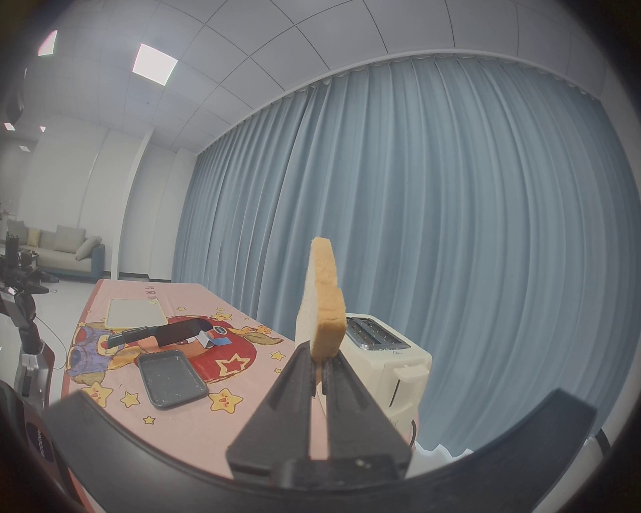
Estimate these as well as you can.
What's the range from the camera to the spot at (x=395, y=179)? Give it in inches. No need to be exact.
33 in.
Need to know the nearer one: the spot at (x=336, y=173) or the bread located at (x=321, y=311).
Closer: the bread located at (x=321, y=311)
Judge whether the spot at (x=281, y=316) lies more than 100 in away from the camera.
nope
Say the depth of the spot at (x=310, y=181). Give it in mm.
1155 mm or so.
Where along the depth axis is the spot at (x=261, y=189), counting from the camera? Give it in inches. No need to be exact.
Close to 58 in.
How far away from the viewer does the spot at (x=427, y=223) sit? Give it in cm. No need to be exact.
Maybe 74 cm.
